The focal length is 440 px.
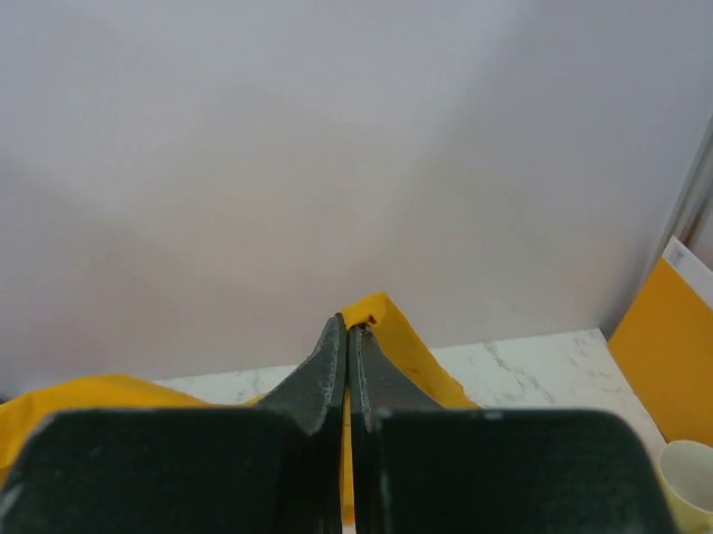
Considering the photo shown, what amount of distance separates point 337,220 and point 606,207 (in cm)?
37.0

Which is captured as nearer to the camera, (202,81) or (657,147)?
(202,81)

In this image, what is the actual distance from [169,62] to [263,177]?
0.16 meters

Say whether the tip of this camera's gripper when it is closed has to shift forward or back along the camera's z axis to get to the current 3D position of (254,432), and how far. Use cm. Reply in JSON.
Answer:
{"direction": "back", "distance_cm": 11.6}

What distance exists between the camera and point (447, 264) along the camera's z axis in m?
0.65

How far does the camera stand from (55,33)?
1.424 feet

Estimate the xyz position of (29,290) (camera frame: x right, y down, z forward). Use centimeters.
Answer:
(-49.6, 3.5, 65.7)

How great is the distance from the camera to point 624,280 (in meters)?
0.69

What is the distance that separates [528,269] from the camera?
0.67 m

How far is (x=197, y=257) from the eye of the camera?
0.63 metres

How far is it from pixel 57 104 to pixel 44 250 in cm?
23.2

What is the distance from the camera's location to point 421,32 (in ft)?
1.45

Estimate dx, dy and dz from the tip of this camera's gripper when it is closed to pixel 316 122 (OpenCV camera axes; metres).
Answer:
(-0.041, -0.189, 0.353)

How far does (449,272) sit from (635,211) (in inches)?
10.56

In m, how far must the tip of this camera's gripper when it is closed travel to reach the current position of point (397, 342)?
0.02

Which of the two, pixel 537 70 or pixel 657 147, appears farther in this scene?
pixel 657 147

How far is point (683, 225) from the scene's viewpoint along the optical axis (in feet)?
1.93

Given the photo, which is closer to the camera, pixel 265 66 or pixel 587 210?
pixel 265 66

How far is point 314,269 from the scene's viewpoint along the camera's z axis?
650 millimetres

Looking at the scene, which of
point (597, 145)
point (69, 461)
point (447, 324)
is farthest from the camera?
point (447, 324)

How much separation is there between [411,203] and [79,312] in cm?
55.2

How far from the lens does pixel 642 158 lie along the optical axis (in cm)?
54.5

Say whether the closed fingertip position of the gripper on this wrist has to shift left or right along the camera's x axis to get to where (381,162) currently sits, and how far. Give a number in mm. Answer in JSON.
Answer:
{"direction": "right", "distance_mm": 35}

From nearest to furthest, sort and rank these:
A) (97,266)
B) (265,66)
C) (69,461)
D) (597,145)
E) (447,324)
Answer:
(69,461) < (265,66) < (597,145) < (97,266) < (447,324)

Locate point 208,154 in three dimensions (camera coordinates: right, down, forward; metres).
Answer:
(-0.175, -0.137, 0.523)

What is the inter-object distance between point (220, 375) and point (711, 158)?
0.82 meters

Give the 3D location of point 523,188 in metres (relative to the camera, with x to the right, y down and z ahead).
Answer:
(0.221, -0.104, 0.569)
